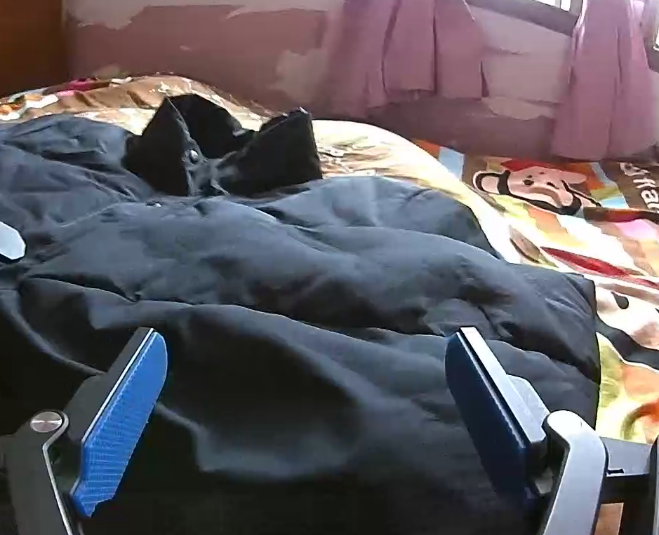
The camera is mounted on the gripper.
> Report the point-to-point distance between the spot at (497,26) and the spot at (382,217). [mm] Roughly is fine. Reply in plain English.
The actual distance between the spot at (497,26) and the spot at (382,217) is close to 1126 mm.
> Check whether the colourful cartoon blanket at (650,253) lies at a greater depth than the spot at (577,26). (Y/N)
N.
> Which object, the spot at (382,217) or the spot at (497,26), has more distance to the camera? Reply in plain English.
Comparing the spot at (382,217) with the spot at (497,26), the object at greater depth is the spot at (497,26).
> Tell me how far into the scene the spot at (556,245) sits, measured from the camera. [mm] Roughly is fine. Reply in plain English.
The camera depth at the spot at (556,245) is 693 mm.
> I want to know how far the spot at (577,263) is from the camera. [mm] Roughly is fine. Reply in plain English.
The depth of the spot at (577,263) is 634 mm.
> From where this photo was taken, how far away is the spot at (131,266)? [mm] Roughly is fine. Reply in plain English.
In camera coordinates, the spot at (131,266) has a depth of 227 mm.
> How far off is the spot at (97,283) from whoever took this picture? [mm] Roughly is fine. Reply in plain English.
The distance between the lens and the spot at (97,283) is 214 mm.
